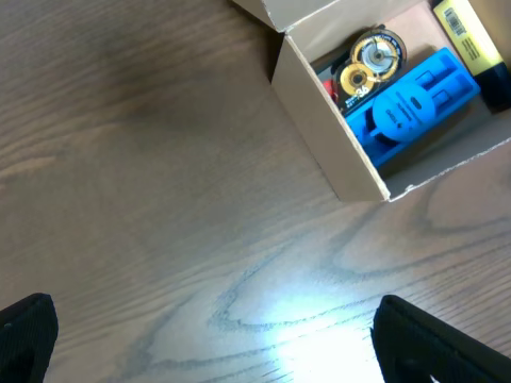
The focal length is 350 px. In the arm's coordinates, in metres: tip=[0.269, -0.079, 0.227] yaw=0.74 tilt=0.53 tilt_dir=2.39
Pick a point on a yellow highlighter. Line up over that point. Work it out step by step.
Yellow highlighter: pixel (465, 30)
Spot straight below the gripper: (222, 246)
Error right in the image ≈ 0.218 m
Error up in the image ≈ 0.196 m
Image right, in the arm's axes = (cos(yaw), sin(yaw)) = (cos(0.74), sin(0.74)) = (0.738, 0.674)
Image up, in the arm's axes = (-sin(yaw), cos(yaw)) = (-0.674, 0.738)
Move = error right * image right + error up * image up = 0.218 * (0.738, 0.674) + 0.196 * (-0.674, 0.738) = (0.029, 0.292) m
New position = tip + move = (0.269, -0.079) + (0.029, 0.292) = (0.298, 0.213) m
Length of the move = sqrt(0.029^2 + 0.292^2) = 0.293 m
Lined up to begin with (within 0.02 m)? 0.293 >= 0.02, so no
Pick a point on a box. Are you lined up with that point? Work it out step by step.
Box: pixel (318, 22)
Spot straight below the gripper: (222, 246)
Error right in the image ≈ 0.071 m
Error up in the image ≈ 0.168 m
Image right, in the arm's axes = (cos(yaw), sin(yaw)) = (cos(0.74), sin(0.74)) = (0.738, 0.674)
Image up, in the arm's axes = (-sin(yaw), cos(yaw)) = (-0.674, 0.738)
Move = error right * image right + error up * image up = 0.071 * (0.738, 0.674) + 0.168 * (-0.674, 0.738) = (-0.061, 0.172) m
New position = tip + move = (0.269, -0.079) + (-0.061, 0.172) = (0.208, 0.093) m
Length of the move = sqrt((-0.061)^2 + 0.172^2) = 0.182 m
Lined up (within 0.02 m)? 0.182 >= 0.02, so no
